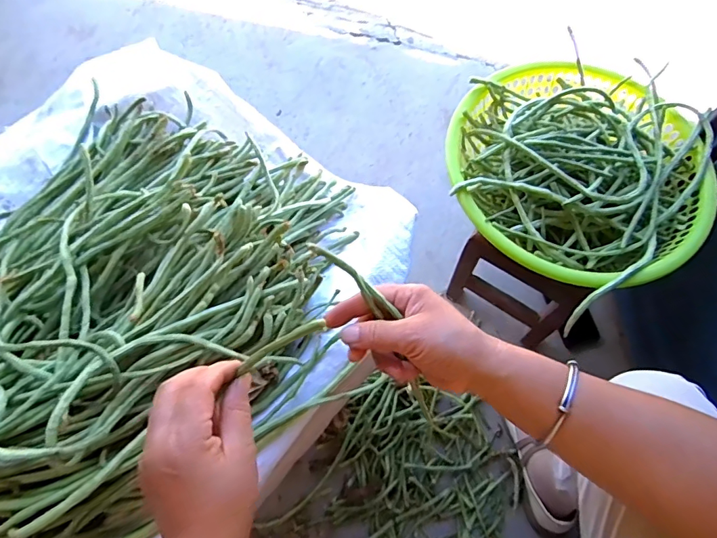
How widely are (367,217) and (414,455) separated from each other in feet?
1.45

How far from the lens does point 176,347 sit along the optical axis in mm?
429

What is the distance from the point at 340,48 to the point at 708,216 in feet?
2.99

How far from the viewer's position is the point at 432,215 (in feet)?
3.10

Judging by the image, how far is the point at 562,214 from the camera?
1.863 ft

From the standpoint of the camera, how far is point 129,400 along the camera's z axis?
1.369 feet

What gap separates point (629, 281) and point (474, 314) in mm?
364

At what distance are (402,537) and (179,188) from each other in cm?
61.4

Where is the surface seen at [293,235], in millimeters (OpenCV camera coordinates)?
(-74, -41, 561)

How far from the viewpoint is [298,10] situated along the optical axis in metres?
1.23

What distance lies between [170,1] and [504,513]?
1.40m

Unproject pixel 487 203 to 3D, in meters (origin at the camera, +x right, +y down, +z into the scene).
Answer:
(0.181, -0.091, 0.625)

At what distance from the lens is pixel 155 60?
2.116ft

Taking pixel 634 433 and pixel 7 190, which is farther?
pixel 7 190

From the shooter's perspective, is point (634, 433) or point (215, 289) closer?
point (634, 433)

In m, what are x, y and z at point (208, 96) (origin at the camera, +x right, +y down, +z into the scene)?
(-0.193, -0.227, 0.624)

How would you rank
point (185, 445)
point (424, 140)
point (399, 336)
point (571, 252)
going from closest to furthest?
point (185, 445)
point (399, 336)
point (571, 252)
point (424, 140)

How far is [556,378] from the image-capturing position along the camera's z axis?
1.094 feet

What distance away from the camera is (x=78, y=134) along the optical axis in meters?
0.60

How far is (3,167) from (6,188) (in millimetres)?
27

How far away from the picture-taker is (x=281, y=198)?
21.75 inches

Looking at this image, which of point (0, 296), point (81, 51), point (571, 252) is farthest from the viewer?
point (81, 51)

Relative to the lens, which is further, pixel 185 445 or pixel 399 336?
pixel 399 336
